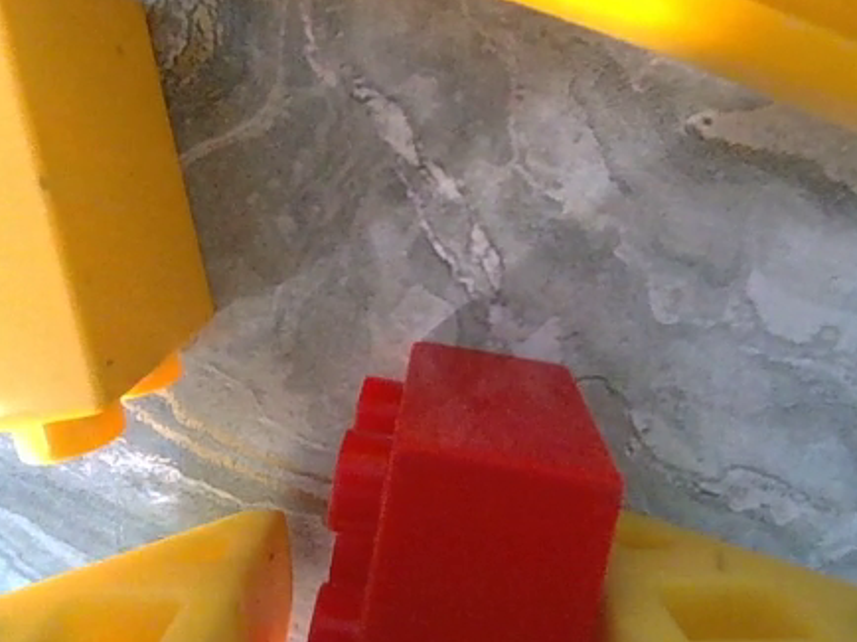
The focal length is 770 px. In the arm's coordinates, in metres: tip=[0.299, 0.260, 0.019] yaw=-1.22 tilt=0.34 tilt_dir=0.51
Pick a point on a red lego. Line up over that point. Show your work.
Red lego: pixel (474, 508)
Where the gripper would land: (422, 543)
Error right in the image ≈ 0.006 m
Error up in the image ≈ 0.018 m
Image right, in the arm's axes = (cos(yaw), sin(yaw)) = (cos(-1.22), sin(-1.22)) = (0.344, -0.939)
Image up, in the arm's axes = (-sin(yaw), cos(yaw)) = (0.939, 0.344)
Move = error right × image right + error up × image up = 0.006 × (0.344, -0.939) + 0.018 × (0.939, 0.344) = (0.019, 0.001) m
Goal = tip + move = (0.299, 0.260) + (0.019, 0.001) = (0.318, 0.261) m
Distance to move = √(0.019² + 0.001²) = 0.019 m
Lined up already (within 0.02 m)? 0.019 < 0.02, so yes
